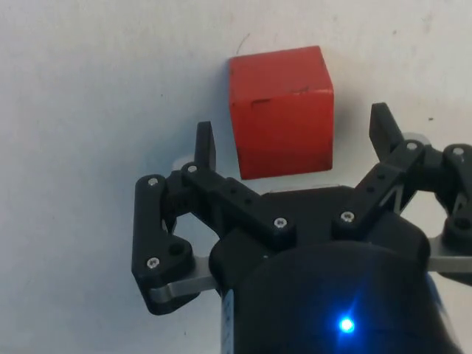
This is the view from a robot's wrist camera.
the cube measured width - 4.8 cm
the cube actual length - 6.7 cm
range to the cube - 21.2 cm
